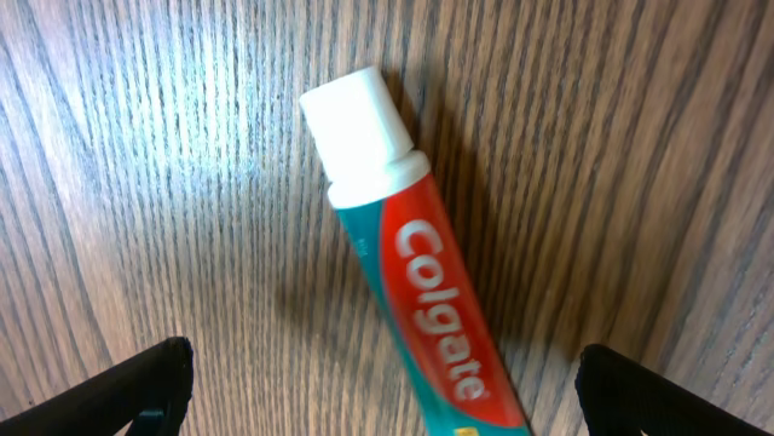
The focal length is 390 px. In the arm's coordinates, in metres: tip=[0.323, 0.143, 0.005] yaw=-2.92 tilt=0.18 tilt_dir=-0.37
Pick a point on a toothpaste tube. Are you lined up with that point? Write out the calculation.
Toothpaste tube: at (382, 193)
Spot straight below the gripper: (392, 323)
Gap right in the picture ≈ -0.001 m
Gap up in the picture ≈ 0.041 m
Picture right, in the arm's axes = (cos(yaw), sin(yaw)) = (cos(-2.92), sin(-2.92)) = (-0.976, -0.220)
Picture up, in the arm's axes = (-sin(yaw), cos(yaw)) = (0.220, -0.976)
Move = gap right · picture right + gap up · picture up = -0.001 · (-0.976, -0.220) + 0.041 · (0.220, -0.976) = (0.010, -0.040) m
Goal = tip + move = (0.323, 0.143) + (0.010, -0.040) = (0.333, 0.103) m
Length of the move = √(0.010² + (-0.040)²) = 0.041 m
Lined up (within 0.02 m)? 0.041 ≥ 0.02, so no
